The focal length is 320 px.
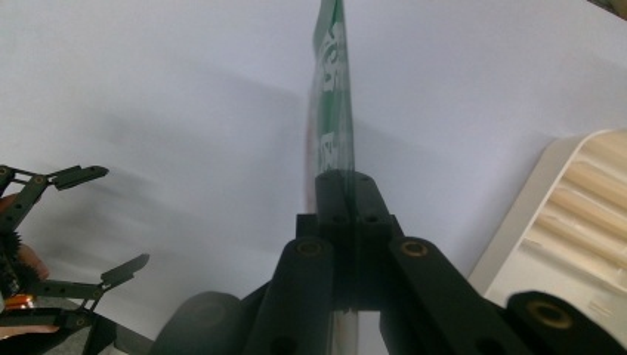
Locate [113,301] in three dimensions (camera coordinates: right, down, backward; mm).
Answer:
(-220, 136, -351)

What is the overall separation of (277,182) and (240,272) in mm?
105

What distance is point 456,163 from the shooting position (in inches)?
12.37

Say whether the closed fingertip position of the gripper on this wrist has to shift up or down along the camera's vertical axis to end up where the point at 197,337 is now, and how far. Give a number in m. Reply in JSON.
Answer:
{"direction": "down", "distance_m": 0.019}

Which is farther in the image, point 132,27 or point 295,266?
point 132,27

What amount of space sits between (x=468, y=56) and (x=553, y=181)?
0.13 meters

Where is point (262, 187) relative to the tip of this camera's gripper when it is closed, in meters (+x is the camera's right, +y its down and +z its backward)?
(-0.060, 0.004, -0.213)

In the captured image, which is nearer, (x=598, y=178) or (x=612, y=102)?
(x=598, y=178)

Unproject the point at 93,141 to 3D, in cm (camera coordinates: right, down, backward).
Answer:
(-22.4, -3.7, -32.6)

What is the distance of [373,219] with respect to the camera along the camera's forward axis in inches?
3.31

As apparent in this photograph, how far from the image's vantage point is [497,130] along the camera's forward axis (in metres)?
0.31

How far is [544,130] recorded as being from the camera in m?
0.31

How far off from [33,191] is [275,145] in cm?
20.2

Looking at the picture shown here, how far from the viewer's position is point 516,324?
55 millimetres

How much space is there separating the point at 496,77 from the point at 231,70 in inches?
9.94

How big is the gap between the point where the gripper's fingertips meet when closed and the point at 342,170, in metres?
0.009

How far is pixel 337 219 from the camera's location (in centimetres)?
8.7

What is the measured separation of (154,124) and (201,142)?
0.05m

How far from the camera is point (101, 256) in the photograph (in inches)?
13.56

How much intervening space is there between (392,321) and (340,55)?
0.08 m

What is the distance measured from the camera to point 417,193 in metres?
0.32

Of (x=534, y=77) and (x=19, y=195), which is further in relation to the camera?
(x=534, y=77)

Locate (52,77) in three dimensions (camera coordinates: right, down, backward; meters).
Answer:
(-0.261, -0.100, -0.319)

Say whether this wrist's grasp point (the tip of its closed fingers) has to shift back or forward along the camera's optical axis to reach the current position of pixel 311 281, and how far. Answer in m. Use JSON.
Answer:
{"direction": "back", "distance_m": 0.050}

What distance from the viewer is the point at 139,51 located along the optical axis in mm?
312

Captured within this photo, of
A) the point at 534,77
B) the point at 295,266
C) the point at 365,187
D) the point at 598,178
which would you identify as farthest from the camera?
the point at 534,77

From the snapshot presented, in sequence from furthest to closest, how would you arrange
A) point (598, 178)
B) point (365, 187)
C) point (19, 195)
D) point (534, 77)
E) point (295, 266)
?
point (534, 77) > point (598, 178) > point (19, 195) > point (365, 187) > point (295, 266)
